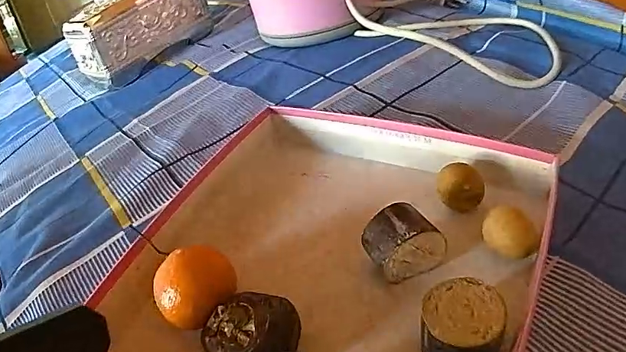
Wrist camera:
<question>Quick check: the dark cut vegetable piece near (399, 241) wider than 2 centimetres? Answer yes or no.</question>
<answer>Yes</answer>
